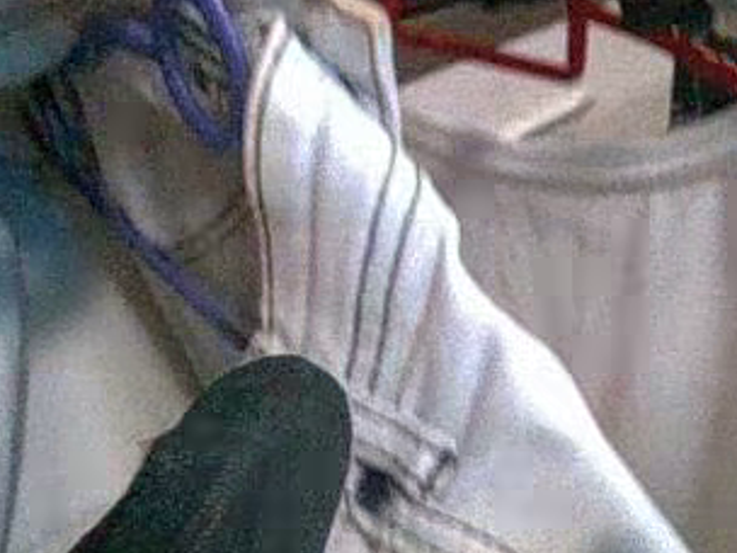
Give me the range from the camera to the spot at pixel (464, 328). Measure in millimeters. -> The spot at pixel (464, 328) sits about 166 millimeters away.
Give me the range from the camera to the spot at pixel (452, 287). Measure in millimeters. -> The spot at pixel (452, 287) sits about 168 millimeters away.
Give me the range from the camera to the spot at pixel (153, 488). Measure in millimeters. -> The spot at pixel (153, 488) sits about 74 millimeters away.
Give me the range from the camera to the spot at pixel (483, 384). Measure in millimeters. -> The spot at pixel (483, 384) sits about 165 millimeters away.
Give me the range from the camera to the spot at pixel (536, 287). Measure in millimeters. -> The spot at pixel (536, 287) sits about 357 millimeters away.
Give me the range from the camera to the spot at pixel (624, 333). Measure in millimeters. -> The spot at pixel (624, 333) sits about 345 millimeters away.
